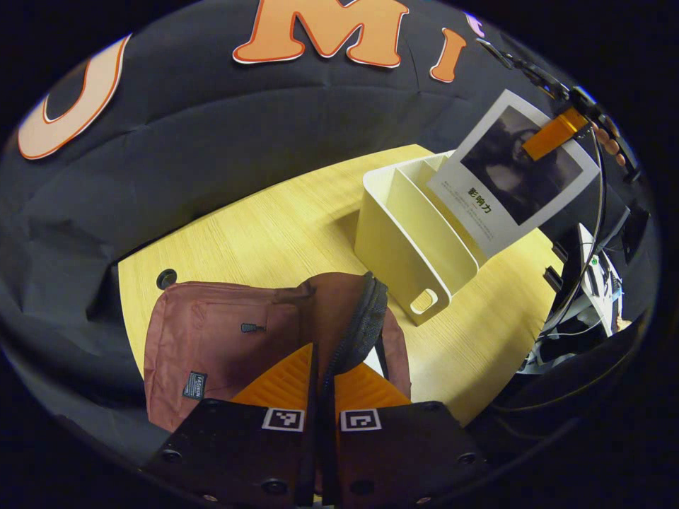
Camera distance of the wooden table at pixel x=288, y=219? 50.0 cm.
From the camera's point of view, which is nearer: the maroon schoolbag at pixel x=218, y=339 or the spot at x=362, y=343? The spot at x=362, y=343.
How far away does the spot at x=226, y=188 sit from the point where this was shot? 44.0 cm.
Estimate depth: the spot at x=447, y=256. 35.5 cm.
